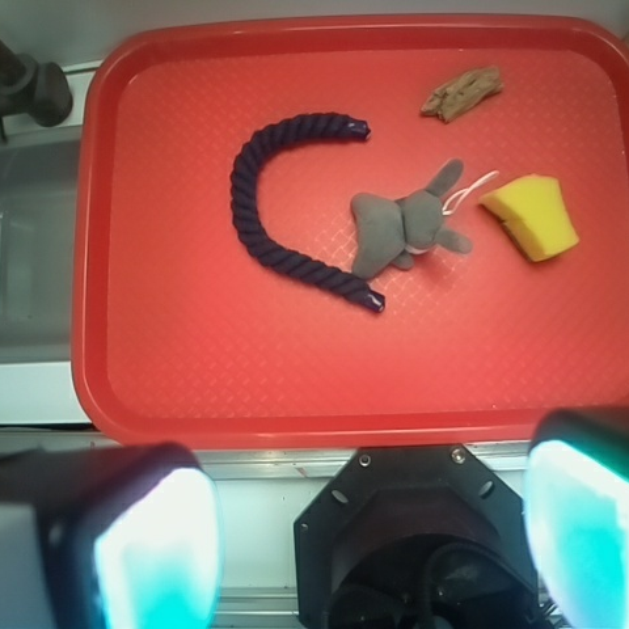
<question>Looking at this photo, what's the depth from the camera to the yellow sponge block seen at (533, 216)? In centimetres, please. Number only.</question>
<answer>27.6</answer>
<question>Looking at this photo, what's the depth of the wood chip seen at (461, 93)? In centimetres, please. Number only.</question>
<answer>30.4</answer>
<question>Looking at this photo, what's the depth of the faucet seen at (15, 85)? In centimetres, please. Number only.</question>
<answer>28.1</answer>
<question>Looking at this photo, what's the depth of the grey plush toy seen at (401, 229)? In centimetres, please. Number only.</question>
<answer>27.2</answer>
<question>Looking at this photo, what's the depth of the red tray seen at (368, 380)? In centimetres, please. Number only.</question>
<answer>29.3</answer>
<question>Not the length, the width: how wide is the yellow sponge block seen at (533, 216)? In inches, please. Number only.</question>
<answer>1.5</answer>
